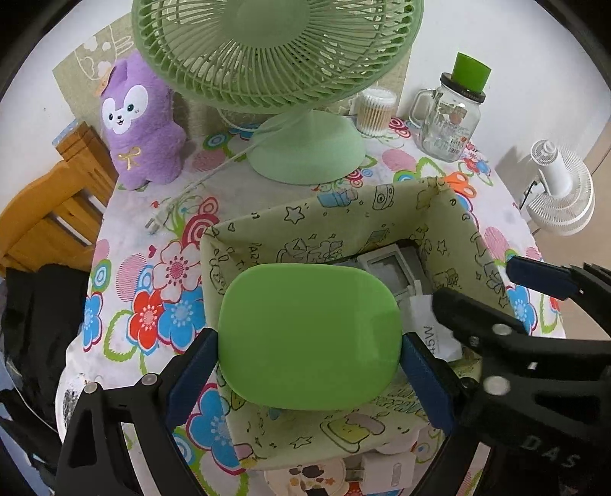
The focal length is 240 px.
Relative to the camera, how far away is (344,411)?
142 millimetres

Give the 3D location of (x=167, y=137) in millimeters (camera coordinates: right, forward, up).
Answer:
(-193, 243, 177)

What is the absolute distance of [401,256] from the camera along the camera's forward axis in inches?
8.25

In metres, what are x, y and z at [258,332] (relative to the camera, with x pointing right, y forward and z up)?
(-0.023, 0.104, -0.030)

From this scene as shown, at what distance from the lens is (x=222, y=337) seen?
0.105 metres

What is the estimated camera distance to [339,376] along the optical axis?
0.323 feet

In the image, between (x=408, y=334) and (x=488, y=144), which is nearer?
(x=408, y=334)

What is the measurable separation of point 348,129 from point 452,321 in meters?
0.316

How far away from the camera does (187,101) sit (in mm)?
270

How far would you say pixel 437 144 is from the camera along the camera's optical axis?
0.287 meters

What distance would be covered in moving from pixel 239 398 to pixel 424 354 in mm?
95

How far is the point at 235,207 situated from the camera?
27.0 cm

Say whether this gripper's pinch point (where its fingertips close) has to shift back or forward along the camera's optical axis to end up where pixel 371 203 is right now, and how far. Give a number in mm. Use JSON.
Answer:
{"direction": "forward", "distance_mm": 27}

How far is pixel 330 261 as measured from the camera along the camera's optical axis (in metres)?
0.224

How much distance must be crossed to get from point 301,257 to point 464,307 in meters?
0.132

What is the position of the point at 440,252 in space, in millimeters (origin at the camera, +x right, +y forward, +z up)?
(117, 183, 13)

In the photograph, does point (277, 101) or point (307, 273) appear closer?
point (307, 273)

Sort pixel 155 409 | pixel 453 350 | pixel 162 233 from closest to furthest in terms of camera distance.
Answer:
1. pixel 155 409
2. pixel 453 350
3. pixel 162 233

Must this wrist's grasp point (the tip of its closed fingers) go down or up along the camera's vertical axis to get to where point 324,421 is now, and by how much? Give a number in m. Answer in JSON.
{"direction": "down", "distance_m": 0.068}

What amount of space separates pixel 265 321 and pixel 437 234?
16.3 cm

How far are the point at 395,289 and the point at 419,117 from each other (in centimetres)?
31.7

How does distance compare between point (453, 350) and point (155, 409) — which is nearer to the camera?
point (155, 409)

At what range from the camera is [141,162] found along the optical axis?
24.3cm

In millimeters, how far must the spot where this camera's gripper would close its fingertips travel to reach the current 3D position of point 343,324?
32

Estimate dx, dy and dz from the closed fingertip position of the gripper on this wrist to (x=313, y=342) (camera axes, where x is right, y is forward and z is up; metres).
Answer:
(0.003, -0.028, 0.001)

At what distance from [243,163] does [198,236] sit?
0.415 feet

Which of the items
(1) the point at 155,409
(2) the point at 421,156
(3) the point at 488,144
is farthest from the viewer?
(3) the point at 488,144
